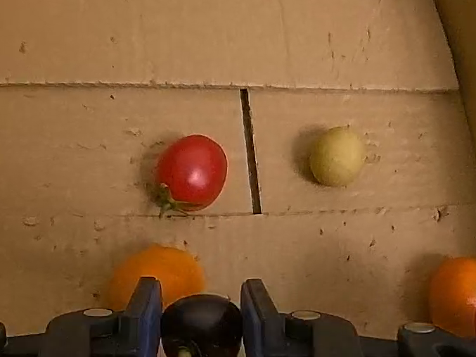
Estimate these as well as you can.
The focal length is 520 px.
Input: Is the pale yellow round fruit at (337, 159) broader than 4.4 centimetres? Format: JSON
Output: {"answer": false}
Input: With the wrist camera held in place, toward which side should the pale yellow round fruit at (337, 159) be moved to centre it horizontally in the image? Format: JSON
Output: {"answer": "left"}
